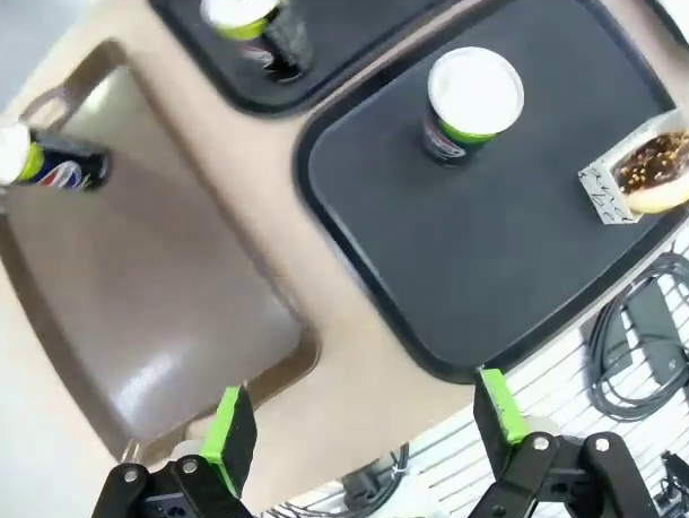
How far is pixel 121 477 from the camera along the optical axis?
83 millimetres

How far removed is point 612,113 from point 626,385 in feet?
1.232

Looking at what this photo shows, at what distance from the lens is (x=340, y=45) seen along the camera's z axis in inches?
12.69

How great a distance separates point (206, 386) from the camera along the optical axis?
1.191 ft

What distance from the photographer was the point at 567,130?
0.306 meters

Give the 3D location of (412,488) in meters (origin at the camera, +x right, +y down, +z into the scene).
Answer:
(0.092, 0.309, 0.487)

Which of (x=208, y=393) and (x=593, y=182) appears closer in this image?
(x=593, y=182)

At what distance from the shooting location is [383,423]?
1.138 feet

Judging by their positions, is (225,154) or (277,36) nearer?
(277,36)

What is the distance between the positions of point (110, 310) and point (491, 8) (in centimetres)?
46.8

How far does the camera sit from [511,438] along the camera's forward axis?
0.309 ft

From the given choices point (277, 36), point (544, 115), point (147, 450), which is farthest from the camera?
point (147, 450)

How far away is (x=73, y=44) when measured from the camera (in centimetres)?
35.5

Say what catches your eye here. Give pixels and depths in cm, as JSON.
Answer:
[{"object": "brown handled tray", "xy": [153, 293], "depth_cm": 36.1}]

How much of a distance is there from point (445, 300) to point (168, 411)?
0.294m

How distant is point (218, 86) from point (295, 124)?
0.081 m

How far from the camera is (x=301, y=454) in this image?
36.0 cm

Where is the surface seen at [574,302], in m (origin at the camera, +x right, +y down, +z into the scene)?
(0.201, 0.036, 0.317)
